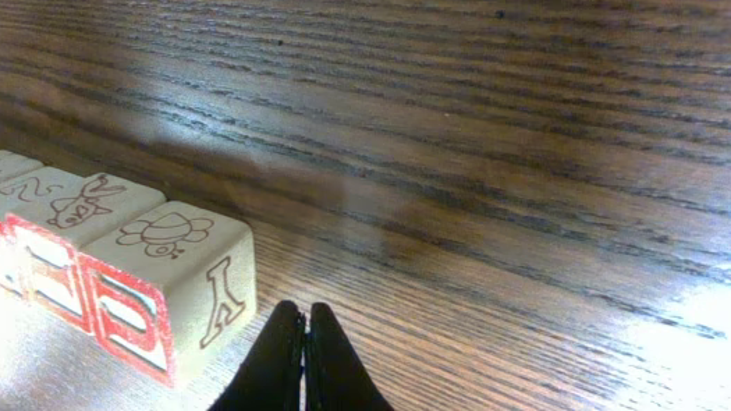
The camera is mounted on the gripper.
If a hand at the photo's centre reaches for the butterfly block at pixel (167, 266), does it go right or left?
left
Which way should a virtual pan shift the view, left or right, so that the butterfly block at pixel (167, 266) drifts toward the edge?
right
